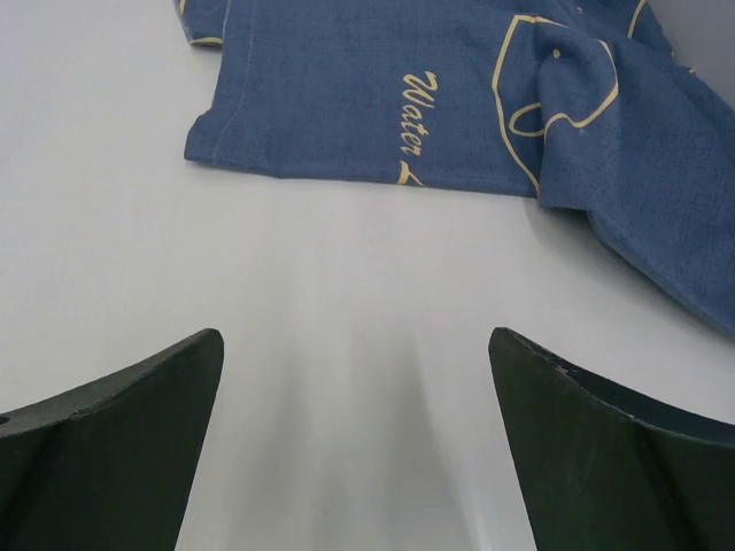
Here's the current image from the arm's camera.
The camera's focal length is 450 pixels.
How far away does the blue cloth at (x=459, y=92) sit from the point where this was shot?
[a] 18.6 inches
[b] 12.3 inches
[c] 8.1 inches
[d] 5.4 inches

[b] 12.3 inches

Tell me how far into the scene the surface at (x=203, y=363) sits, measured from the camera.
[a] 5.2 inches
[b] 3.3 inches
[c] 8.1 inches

[a] 5.2 inches

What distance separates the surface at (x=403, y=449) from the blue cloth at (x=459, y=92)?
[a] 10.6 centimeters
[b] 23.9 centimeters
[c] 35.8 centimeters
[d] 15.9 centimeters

[b] 23.9 centimeters

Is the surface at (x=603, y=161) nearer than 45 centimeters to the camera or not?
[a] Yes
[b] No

[a] Yes

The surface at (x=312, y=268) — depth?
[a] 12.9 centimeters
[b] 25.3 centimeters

[b] 25.3 centimeters

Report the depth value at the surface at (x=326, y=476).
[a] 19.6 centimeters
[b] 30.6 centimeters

[a] 19.6 centimeters

